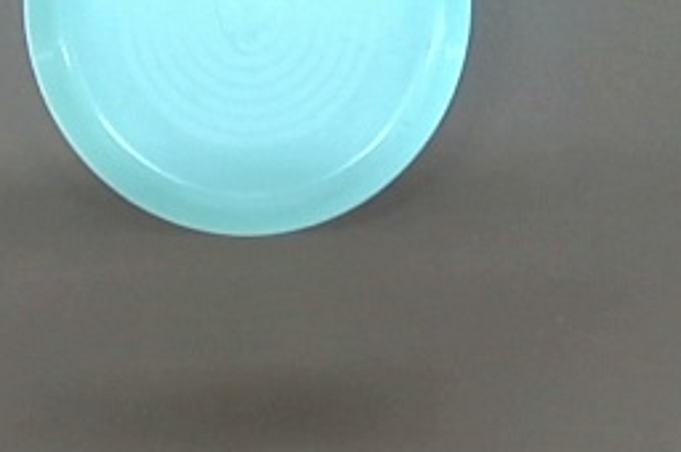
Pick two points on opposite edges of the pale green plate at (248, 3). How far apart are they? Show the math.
Real size ≈ 18.5 cm
Edges: (22, 1), (469, 1)
Apparent size = 469 − 22 = 447 px
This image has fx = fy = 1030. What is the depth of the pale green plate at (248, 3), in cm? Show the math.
Depth = focal length × real size ÷ apparent size = 1030 × 18.5 ÷ 447 = 42.6 cm
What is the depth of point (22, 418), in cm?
50.3
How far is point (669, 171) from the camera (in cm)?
45.7
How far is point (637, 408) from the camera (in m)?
0.496
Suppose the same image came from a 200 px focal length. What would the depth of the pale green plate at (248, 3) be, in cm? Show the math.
Depth = focal length × real size ÷ apparent size = 200 × 18.5 ÷ 447 = 8.3 cm
